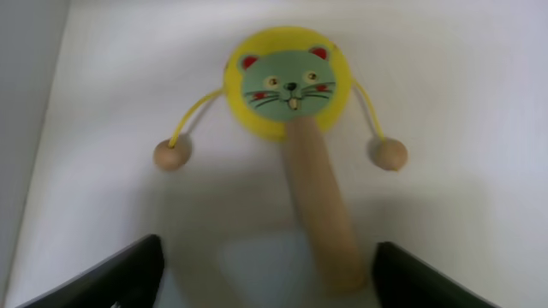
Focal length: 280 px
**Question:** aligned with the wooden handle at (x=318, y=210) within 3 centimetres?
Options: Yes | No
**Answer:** Yes

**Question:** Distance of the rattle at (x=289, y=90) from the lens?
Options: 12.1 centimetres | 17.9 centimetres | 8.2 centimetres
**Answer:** 12.1 centimetres

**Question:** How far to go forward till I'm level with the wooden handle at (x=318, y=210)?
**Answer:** 1.2 centimetres

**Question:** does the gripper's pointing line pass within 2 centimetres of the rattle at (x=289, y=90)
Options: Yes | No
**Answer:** No

